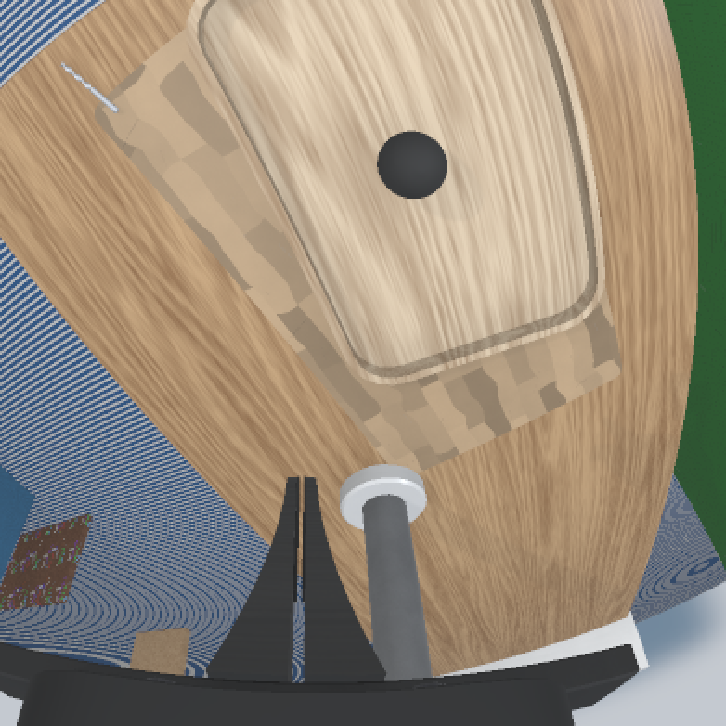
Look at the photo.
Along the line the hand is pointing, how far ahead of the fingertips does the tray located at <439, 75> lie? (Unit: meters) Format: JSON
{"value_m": 0.233}
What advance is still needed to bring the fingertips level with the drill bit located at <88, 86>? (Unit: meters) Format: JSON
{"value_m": 0.231}
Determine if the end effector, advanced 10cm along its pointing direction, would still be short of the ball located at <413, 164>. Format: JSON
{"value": true}
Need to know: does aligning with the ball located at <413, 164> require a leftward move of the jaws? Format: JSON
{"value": false}
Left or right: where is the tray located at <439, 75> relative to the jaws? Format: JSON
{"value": "right"}
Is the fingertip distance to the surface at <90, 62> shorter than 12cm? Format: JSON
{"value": false}
